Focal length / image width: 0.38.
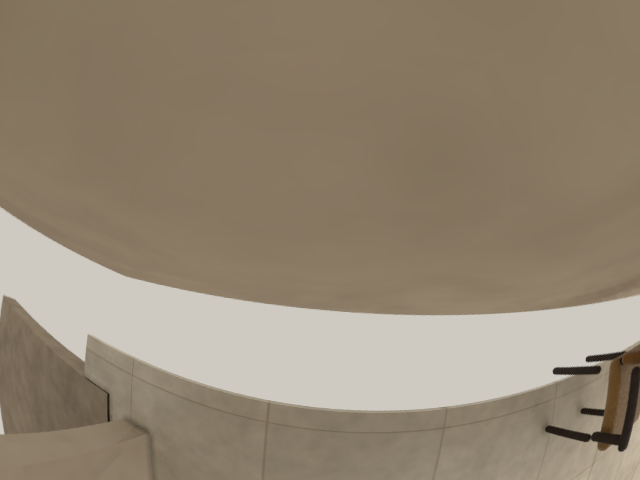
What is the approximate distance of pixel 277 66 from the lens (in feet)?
0.330

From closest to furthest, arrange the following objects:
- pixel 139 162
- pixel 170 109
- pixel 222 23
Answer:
pixel 222 23
pixel 170 109
pixel 139 162

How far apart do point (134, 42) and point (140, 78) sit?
2.7cm

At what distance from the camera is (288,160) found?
172 millimetres

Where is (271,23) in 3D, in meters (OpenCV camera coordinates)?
(-0.022, -0.097, 0.078)

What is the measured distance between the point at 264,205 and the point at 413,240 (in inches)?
6.92

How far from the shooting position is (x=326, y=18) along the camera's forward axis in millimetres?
75

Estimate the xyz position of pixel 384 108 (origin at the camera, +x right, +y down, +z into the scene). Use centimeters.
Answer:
(3.6, -7.4, 12.0)

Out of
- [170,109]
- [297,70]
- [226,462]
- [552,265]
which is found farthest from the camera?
[226,462]

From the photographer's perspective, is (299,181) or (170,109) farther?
(299,181)

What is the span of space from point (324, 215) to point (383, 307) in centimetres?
66.8

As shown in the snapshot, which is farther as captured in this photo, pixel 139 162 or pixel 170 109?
pixel 139 162

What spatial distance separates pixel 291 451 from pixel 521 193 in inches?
46.85

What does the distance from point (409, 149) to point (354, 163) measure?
0.041 m

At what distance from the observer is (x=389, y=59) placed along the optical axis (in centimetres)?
9.1

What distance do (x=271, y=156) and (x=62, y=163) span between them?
0.907 feet

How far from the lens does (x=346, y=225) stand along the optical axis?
0.856ft

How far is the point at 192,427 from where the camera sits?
2.687 feet

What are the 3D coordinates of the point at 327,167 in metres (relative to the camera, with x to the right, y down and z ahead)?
(0.006, -0.054, 0.175)

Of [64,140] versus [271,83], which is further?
[64,140]

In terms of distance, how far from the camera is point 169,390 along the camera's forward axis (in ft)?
2.926

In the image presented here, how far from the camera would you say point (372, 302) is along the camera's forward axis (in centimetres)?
72.9

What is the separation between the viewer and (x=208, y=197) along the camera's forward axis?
9.08 inches
